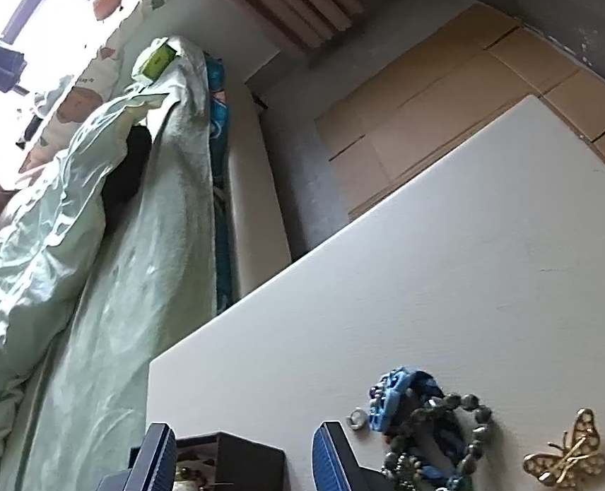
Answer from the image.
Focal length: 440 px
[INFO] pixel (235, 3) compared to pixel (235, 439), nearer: pixel (235, 439)
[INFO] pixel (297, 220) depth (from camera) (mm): 1159
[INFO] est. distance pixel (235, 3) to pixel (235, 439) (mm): 1454
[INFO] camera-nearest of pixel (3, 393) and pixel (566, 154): pixel (566, 154)
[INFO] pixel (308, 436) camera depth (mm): 257
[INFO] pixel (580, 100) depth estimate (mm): 726
